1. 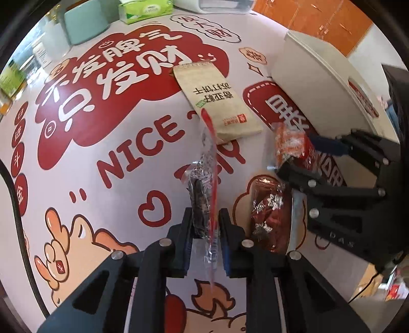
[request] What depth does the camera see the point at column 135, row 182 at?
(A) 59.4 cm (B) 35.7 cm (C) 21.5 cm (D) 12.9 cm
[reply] D
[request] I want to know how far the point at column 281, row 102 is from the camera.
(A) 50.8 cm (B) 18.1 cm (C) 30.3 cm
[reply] B
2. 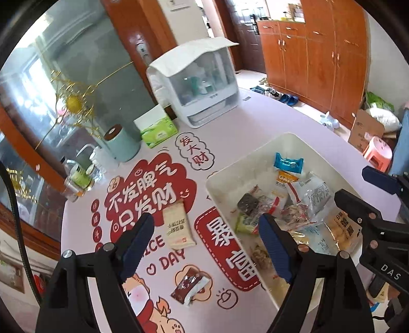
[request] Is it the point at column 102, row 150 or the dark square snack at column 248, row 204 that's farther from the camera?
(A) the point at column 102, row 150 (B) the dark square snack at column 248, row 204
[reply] A
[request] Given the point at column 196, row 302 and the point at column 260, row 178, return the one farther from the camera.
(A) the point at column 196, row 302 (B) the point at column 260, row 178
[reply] B
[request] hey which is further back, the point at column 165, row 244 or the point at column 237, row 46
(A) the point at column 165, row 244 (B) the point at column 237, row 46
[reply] B
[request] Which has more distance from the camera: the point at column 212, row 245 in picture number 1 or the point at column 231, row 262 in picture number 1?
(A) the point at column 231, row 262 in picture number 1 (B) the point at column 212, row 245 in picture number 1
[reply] B
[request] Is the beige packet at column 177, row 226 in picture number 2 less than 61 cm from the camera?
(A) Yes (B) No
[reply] A
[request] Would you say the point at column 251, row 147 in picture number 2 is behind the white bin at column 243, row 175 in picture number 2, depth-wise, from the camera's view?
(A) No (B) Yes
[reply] B
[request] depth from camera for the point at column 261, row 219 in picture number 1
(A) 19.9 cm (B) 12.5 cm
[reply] B
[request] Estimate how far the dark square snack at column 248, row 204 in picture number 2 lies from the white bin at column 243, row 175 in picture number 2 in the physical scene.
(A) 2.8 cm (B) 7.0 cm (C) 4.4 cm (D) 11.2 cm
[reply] B
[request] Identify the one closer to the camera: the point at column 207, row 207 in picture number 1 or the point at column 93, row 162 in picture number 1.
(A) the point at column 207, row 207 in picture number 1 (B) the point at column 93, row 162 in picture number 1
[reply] A
